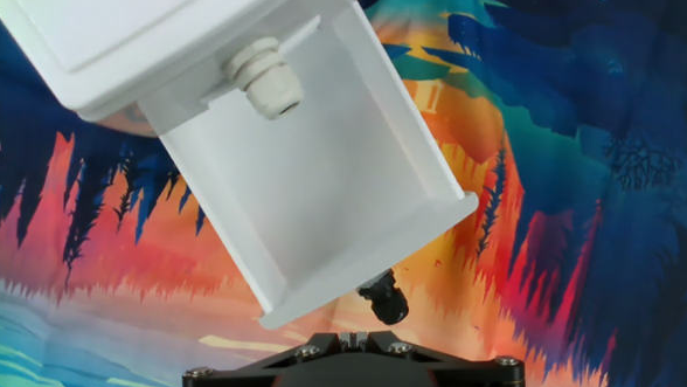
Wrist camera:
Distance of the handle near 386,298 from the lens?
Its depth is about 365 millimeters.
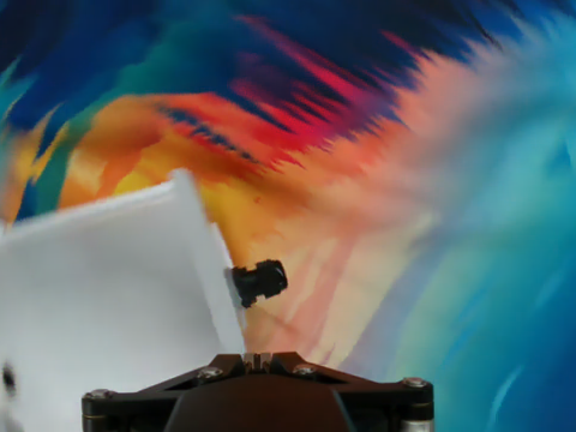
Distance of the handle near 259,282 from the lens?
Its depth is about 361 millimeters.
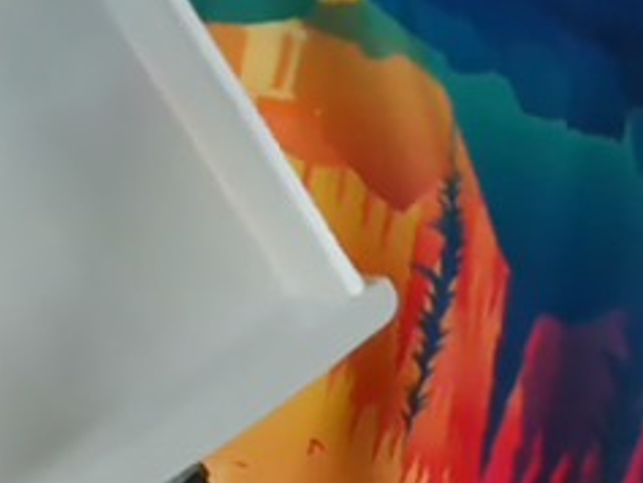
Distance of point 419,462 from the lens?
Its depth is about 449 millimeters.
